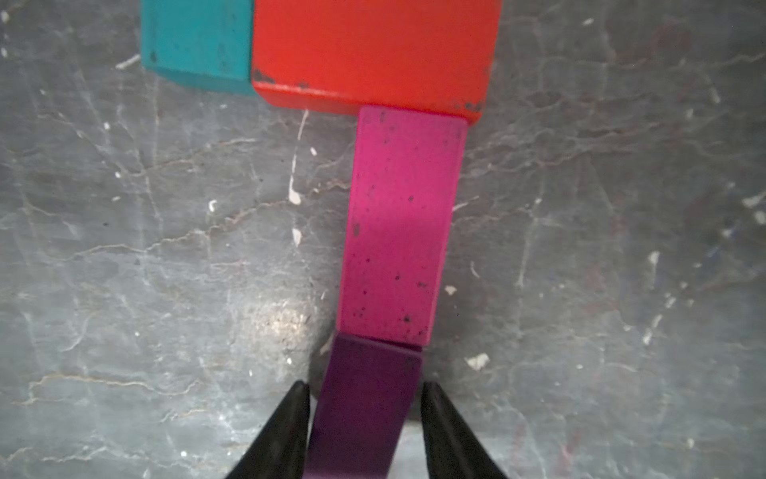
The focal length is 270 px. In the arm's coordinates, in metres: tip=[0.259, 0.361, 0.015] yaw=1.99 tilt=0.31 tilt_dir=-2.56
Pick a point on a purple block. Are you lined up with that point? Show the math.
Purple block: at (364, 398)
Spot straight below the gripper: (370, 393)
Error right in the picture ≈ -0.002 m
Error up in the picture ≈ 0.005 m
Picture right, in the arm's axes = (cos(yaw), sin(yaw)) = (cos(1.99), sin(1.99)) = (-0.407, 0.913)
Picture up, in the arm's axes = (-sin(yaw), cos(yaw)) = (-0.913, -0.407)
Move = error right × picture right + error up × picture up = -0.002 × (-0.407, 0.913) + 0.005 × (-0.913, -0.407) = (-0.004, -0.004) m
Target = tip + move = (0.259, 0.361) + (-0.004, -0.004) = (0.255, 0.357) m
Distance to move = √((-0.004)² + (-0.004)²) = 0.006 m
Lined up (within 0.02 m)? 0.006 < 0.02, so yes
